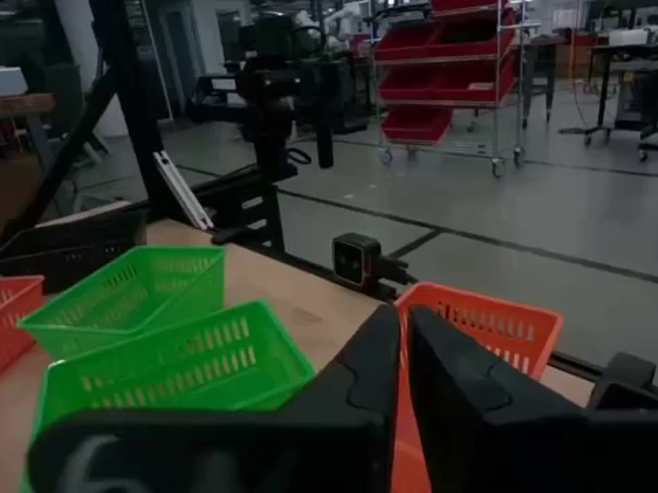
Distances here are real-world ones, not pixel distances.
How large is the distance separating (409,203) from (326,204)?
1.889ft

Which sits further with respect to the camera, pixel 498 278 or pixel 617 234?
pixel 617 234

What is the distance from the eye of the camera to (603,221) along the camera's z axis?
2329mm

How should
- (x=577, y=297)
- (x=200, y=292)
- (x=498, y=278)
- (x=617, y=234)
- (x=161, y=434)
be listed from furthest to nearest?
(x=617, y=234)
(x=498, y=278)
(x=577, y=297)
(x=200, y=292)
(x=161, y=434)

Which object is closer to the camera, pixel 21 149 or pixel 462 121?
pixel 21 149

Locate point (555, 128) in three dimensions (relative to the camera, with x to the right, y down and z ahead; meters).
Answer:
(2.297, -1.204, 4.306)

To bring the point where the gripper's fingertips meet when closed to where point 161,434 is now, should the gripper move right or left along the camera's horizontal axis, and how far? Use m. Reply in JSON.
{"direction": "left", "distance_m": 0.033}

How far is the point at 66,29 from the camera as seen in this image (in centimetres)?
369.2

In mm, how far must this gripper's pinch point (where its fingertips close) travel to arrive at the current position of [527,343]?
234

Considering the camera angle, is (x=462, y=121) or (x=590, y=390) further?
(x=462, y=121)

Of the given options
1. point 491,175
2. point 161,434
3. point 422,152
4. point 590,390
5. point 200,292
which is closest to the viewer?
point 161,434

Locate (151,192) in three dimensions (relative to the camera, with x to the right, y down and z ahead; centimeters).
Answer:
(-28.9, -8.9, 75.5)

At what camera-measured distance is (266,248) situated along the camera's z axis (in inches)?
23.83

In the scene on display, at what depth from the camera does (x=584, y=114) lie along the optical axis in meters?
4.010

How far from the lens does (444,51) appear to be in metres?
2.915

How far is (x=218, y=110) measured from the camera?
2.983 ft

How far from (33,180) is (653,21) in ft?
13.742

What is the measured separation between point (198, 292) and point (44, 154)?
2189mm

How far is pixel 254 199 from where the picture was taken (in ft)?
2.919

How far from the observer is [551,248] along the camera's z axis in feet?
6.915

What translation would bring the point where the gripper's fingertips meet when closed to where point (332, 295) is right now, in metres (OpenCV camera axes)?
(-0.016, 0.032, 0.368)

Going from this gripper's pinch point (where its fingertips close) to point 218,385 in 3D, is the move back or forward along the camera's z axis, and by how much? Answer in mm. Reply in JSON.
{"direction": "forward", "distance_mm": 251}

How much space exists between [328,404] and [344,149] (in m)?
4.509

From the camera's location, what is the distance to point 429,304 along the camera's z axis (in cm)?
34.6

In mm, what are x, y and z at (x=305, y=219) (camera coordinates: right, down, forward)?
(-147, -170, 2859)

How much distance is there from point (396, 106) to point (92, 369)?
337.7cm

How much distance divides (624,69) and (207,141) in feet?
14.554
